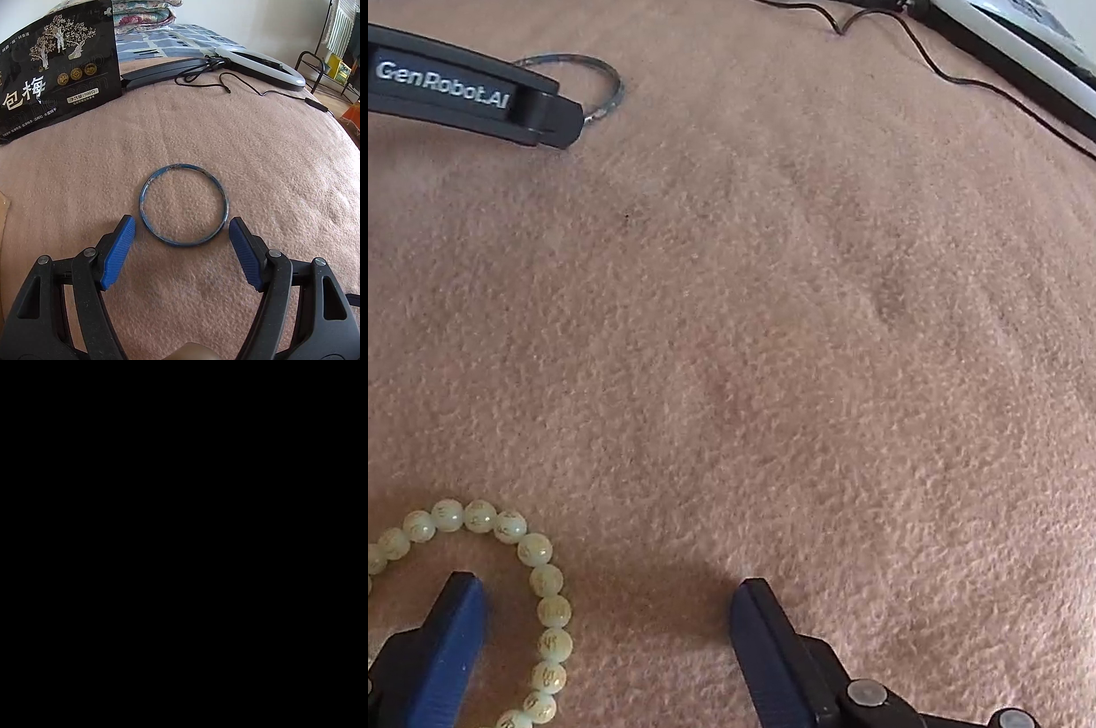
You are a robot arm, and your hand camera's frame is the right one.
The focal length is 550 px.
Camera distance of the spot at pixel (662,146) in centimeters?
~19.5 cm.
Camera distance of the spot at pixel (786,66) in centimeters?
~25.3 cm.
Camera distance of the spot at pixel (542,93) in centimeters?
~12.1 cm.
